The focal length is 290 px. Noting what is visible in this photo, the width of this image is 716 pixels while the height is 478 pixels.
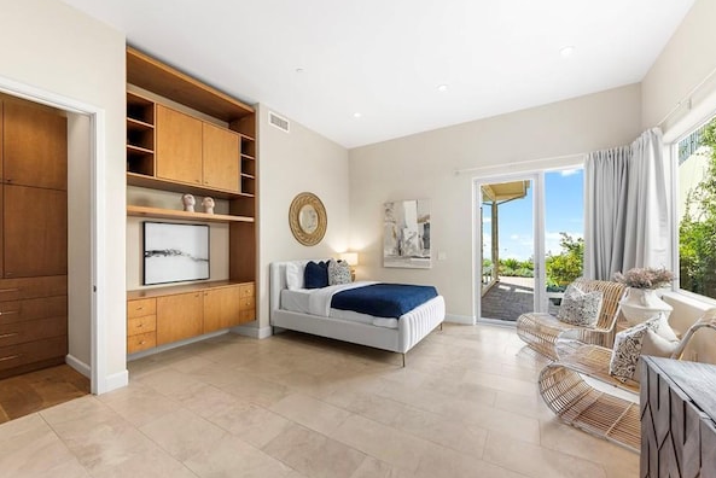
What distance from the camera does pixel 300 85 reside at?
11.5 ft

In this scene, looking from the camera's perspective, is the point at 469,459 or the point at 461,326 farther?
the point at 461,326

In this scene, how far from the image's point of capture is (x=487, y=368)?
9.27 feet

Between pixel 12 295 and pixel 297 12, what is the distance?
12.0 ft

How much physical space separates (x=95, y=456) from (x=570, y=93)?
220 inches

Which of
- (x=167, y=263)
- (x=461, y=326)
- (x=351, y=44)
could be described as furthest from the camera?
(x=461, y=326)

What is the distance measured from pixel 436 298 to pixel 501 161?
2247mm

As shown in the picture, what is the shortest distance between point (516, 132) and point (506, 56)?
147 centimetres

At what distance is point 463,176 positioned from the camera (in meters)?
4.49

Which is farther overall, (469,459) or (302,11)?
(302,11)

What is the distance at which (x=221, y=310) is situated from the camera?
3.52m

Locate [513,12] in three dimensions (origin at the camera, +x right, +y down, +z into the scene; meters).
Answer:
(1.27, -1.83, 2.31)

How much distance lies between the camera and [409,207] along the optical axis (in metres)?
4.94

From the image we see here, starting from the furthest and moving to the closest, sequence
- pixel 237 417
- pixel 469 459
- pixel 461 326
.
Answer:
pixel 461 326 → pixel 237 417 → pixel 469 459

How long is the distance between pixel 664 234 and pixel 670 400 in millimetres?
2660

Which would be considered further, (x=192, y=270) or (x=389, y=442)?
(x=192, y=270)

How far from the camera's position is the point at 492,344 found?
11.5 ft

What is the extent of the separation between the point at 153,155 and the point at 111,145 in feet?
1.41

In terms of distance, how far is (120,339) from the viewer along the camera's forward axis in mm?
2595

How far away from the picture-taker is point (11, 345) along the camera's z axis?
108 inches

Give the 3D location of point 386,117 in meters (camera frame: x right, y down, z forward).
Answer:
(0.45, -1.83, 4.36)

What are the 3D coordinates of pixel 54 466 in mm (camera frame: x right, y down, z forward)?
(-1696, 1280, 1625)

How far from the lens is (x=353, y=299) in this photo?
3.28m
